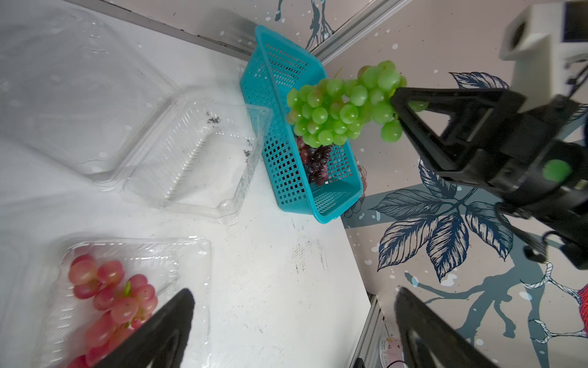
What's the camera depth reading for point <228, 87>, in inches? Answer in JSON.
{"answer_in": 16.4}

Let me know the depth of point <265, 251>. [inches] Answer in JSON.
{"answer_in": 14.8}

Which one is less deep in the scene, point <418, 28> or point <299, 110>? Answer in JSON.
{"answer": "point <299, 110>"}

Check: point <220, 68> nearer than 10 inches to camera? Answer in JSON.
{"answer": false}

